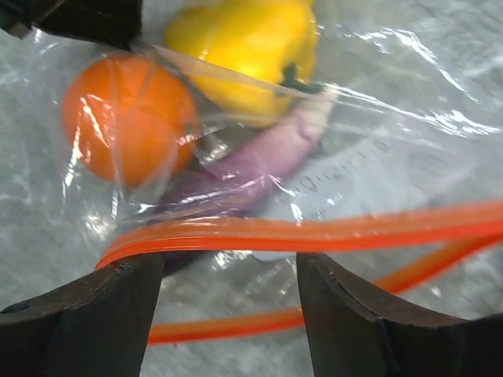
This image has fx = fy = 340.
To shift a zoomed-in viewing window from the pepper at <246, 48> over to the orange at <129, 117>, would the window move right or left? left
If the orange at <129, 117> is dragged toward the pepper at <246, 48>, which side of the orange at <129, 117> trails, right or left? left
